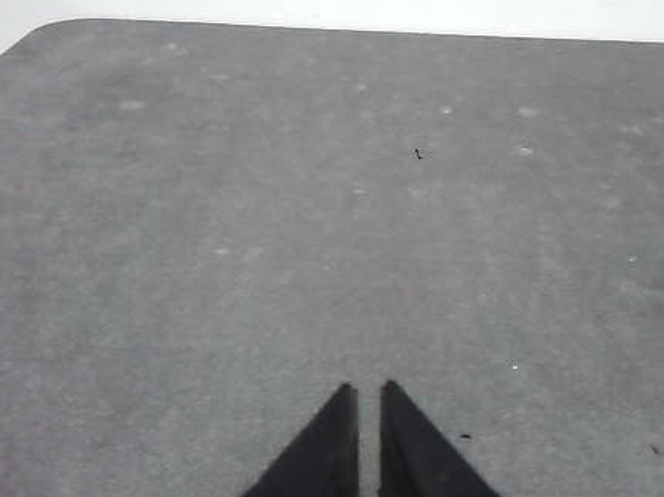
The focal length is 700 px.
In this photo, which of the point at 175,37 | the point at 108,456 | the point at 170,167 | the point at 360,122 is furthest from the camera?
the point at 175,37

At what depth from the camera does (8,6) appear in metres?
0.698

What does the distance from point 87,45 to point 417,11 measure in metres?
0.316

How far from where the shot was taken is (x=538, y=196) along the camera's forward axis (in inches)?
16.95

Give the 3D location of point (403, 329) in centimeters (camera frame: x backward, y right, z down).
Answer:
(-32.2, 3.3, 3.7)

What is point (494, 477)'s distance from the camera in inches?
9.99

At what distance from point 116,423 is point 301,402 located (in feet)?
0.232

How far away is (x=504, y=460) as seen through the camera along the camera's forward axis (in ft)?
0.852

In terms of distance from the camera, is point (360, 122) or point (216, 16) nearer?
point (360, 122)

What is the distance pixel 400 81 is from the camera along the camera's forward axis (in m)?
0.592

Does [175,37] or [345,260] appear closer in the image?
[345,260]

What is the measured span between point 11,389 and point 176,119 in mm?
270

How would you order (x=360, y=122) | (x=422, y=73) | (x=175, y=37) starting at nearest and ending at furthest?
(x=360, y=122), (x=422, y=73), (x=175, y=37)

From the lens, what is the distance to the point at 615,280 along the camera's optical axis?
357 millimetres

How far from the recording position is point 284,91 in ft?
1.850

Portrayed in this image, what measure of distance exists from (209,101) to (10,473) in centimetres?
34.7

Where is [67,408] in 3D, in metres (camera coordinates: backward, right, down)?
(-0.281, -0.102, 0.062)

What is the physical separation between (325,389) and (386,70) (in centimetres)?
39.3

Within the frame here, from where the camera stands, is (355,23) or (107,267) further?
(355,23)

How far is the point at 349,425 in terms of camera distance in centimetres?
10.6

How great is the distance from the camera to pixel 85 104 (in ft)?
1.743

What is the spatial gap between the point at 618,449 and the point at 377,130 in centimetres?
30.3

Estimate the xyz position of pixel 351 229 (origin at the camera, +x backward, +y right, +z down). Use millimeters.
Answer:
(-394, 11, -11)
